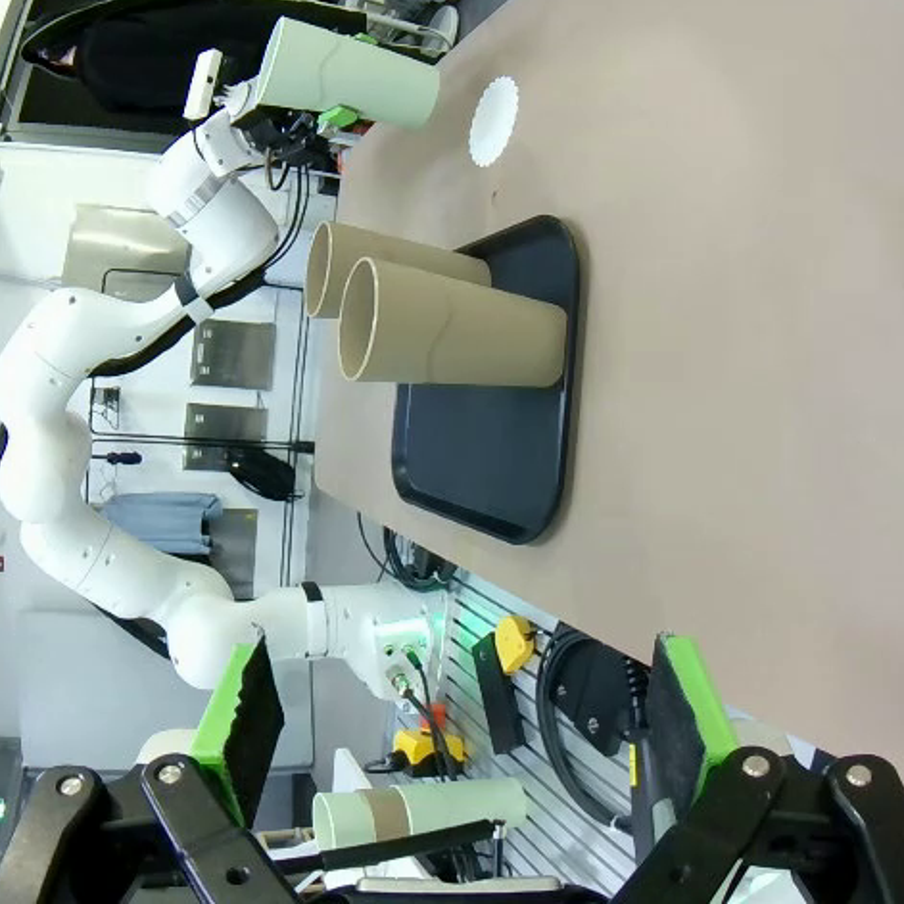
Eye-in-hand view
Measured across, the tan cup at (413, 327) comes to seventy-two millimetres.
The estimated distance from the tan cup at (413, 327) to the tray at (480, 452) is two hundred eleven millimetres.
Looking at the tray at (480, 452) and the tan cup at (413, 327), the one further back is the tray.
